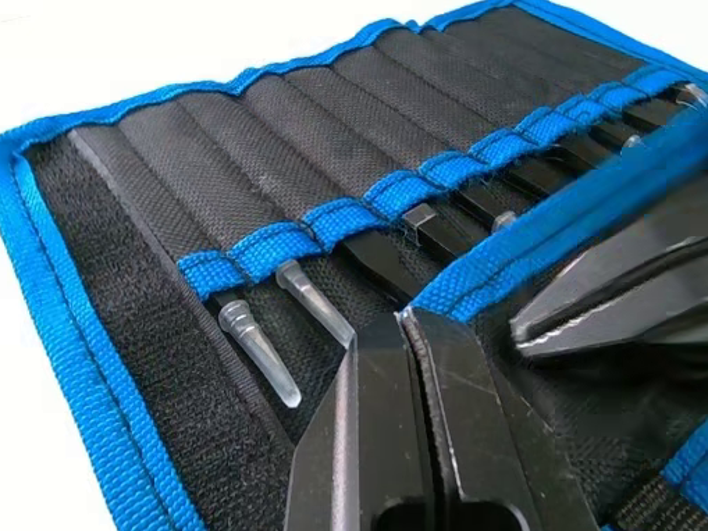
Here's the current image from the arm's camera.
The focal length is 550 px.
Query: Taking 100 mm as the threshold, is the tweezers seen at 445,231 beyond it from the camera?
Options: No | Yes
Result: Yes
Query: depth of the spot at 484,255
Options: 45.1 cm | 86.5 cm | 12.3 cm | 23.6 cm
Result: 12.3 cm
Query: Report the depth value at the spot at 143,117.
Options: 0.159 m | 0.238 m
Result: 0.159 m
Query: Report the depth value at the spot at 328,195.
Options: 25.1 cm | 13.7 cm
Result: 13.7 cm
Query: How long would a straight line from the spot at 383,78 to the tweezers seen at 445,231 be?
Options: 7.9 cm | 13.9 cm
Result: 7.9 cm
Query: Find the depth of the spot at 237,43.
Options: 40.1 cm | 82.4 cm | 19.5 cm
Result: 19.5 cm
